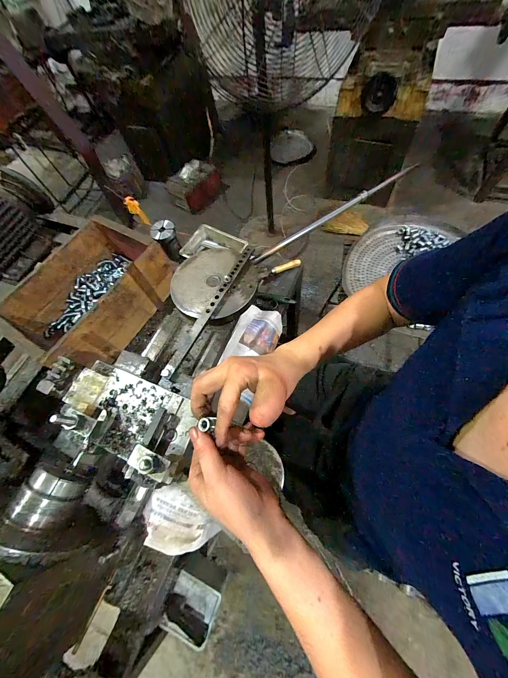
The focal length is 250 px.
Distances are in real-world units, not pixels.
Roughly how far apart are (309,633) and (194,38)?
2212mm

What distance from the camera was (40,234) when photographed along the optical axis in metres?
0.744

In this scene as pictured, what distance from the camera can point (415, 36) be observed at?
3.620 feet

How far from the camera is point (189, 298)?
53.9 centimetres

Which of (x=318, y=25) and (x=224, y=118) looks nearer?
(x=318, y=25)

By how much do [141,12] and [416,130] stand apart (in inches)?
79.43

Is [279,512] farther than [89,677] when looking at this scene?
No

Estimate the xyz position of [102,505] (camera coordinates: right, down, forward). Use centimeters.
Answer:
(-25.5, 28.0, 42.8)

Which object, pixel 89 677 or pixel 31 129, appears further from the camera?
pixel 31 129

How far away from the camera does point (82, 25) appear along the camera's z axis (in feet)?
4.695

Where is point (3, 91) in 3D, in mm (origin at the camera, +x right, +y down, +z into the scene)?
(-1489, -1465, 1507)

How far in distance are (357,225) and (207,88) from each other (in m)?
1.372

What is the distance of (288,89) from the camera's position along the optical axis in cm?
187.5

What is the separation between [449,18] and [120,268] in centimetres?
168.0

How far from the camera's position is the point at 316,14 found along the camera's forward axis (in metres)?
1.136

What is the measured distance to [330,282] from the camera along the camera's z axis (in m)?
1.537

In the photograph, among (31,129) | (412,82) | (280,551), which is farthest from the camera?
(31,129)

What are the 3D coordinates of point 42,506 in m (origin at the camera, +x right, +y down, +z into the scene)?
(-0.254, 0.202, 0.306)

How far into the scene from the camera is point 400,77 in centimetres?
116.5

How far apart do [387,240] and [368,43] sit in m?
1.310

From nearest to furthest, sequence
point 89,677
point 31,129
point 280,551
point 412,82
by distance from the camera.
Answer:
point 280,551 < point 89,677 < point 412,82 < point 31,129

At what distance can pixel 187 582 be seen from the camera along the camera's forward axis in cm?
50.1

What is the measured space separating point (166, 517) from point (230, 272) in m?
0.502
